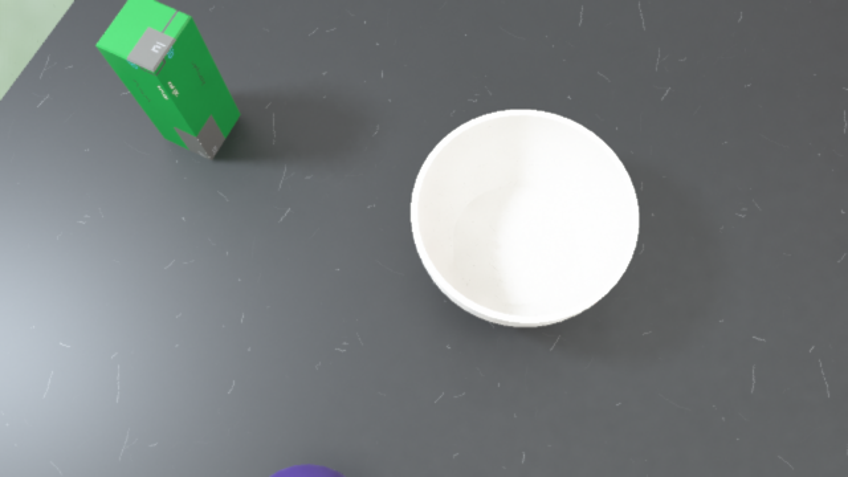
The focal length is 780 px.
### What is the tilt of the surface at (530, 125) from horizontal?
~84 degrees

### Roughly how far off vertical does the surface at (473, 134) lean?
~6 degrees

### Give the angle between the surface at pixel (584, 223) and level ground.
~55 degrees

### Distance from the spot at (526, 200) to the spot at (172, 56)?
~7.1 inches

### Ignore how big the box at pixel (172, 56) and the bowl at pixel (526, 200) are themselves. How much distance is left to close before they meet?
~4.4 inches

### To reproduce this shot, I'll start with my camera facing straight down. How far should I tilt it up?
~19 degrees

